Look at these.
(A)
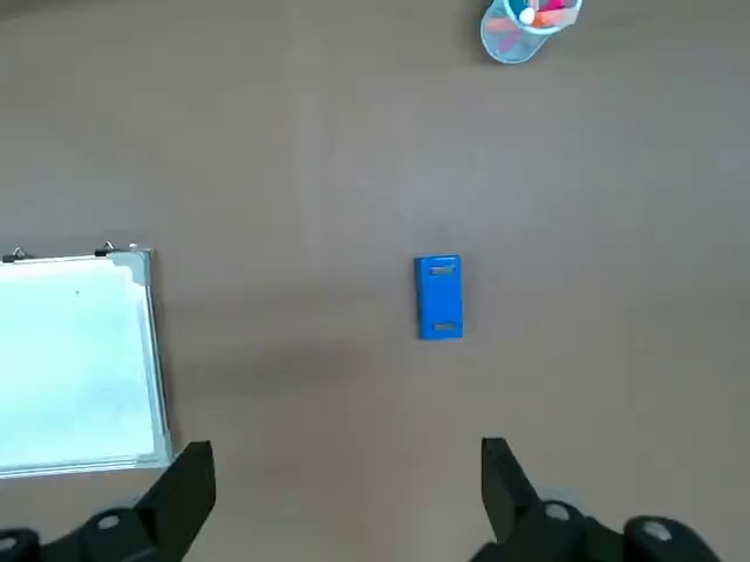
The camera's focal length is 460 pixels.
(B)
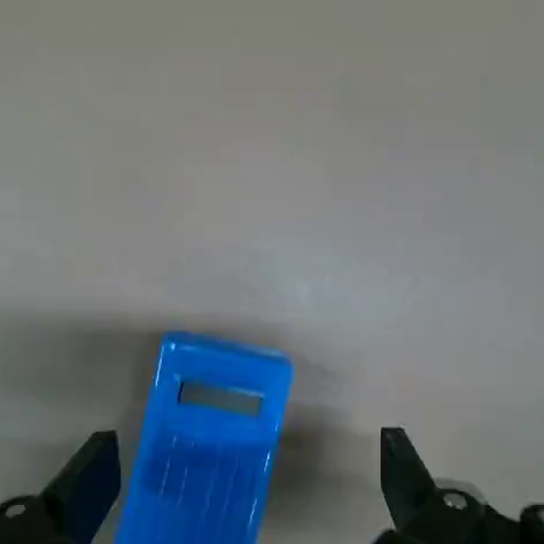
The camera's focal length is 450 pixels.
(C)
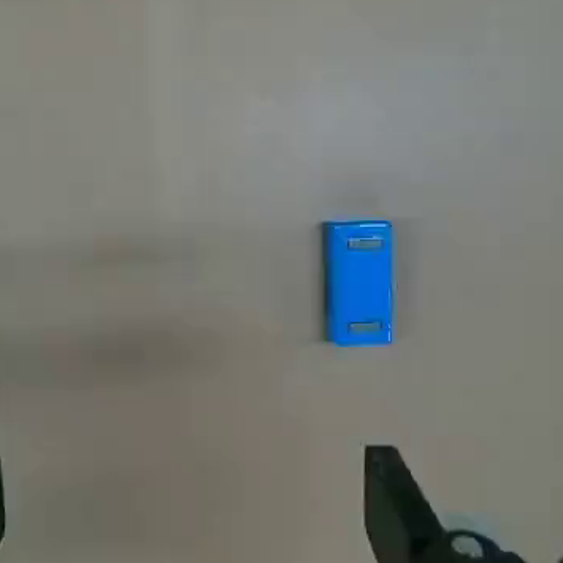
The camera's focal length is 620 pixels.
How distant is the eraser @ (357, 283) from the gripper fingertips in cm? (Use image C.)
39.2 cm
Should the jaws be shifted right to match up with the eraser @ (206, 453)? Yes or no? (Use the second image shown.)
no
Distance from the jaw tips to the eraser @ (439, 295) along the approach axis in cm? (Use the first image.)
42.6 cm
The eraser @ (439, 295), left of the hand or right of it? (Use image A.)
right
